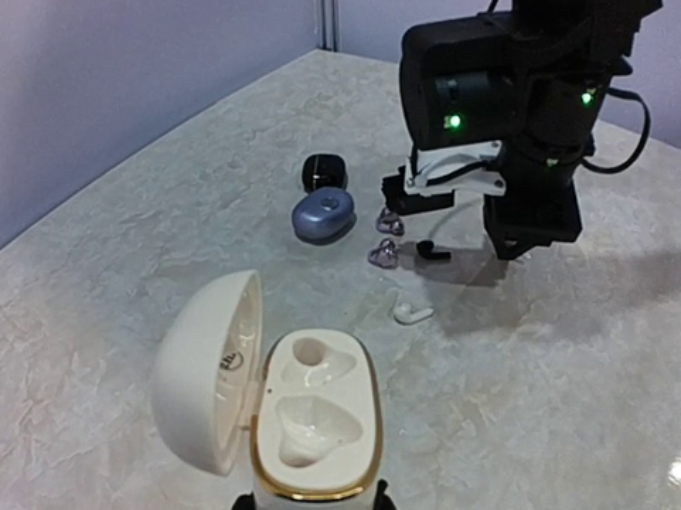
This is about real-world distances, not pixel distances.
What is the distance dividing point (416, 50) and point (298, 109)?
0.424 metres

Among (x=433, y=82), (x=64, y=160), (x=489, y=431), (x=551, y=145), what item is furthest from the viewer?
(x=64, y=160)

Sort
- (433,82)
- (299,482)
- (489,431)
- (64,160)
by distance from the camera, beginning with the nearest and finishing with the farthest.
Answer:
(299,482), (433,82), (489,431), (64,160)

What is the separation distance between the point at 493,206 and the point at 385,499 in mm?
266

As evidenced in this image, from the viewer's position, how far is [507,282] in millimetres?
397

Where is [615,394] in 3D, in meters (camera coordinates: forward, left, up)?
(0.311, -0.206, -0.102)

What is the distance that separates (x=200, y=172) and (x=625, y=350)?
467 mm

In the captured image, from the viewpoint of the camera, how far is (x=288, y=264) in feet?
1.365

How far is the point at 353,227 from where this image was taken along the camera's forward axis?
17.76 inches

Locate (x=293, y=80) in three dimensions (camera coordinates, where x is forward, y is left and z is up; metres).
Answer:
(0.721, 0.071, 0.274)

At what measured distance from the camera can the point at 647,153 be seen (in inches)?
22.42

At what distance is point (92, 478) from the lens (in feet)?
0.879

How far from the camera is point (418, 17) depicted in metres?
0.763

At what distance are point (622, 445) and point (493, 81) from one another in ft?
0.836

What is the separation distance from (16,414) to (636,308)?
1.709ft

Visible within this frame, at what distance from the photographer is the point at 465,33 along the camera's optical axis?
231 mm

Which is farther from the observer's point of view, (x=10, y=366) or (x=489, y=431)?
(x=10, y=366)

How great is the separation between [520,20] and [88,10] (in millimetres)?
463

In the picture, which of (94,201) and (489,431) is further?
(94,201)

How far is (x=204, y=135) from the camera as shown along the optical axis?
595 mm

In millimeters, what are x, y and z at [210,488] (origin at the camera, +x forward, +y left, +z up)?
(270, 80, -146)

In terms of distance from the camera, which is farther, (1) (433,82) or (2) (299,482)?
(1) (433,82)

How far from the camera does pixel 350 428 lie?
79mm
